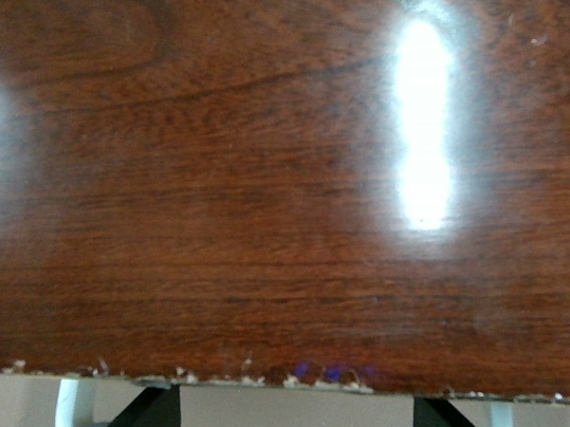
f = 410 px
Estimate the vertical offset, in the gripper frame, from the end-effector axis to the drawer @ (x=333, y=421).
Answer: Down 75 millimetres
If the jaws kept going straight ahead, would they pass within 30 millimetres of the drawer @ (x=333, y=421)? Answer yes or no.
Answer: No
